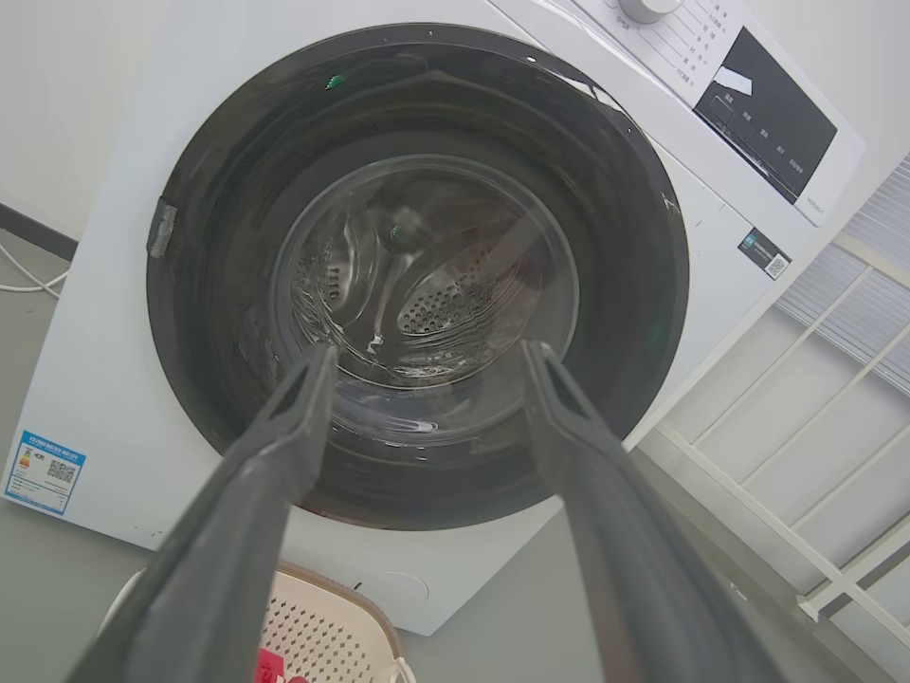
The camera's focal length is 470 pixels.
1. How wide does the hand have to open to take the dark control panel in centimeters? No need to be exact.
9 centimetres
